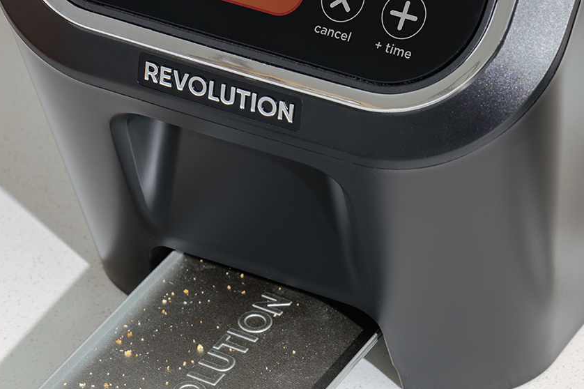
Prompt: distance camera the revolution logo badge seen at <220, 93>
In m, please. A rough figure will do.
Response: 0.52 metres, roughly.

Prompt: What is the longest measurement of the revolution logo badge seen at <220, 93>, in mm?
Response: Somewhere around 49 millimetres.

